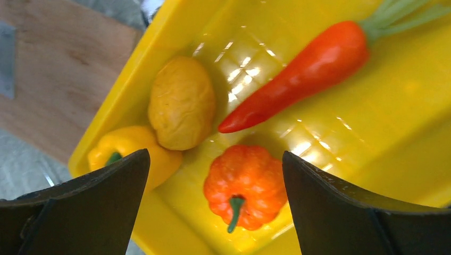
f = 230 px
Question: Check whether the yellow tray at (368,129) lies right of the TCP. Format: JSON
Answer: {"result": true}

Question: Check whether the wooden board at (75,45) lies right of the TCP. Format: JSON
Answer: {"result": false}

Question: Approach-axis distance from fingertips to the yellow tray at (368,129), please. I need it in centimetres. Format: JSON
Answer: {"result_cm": 5.3}

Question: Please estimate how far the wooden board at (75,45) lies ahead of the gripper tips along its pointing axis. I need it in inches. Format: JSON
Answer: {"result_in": 6.6}

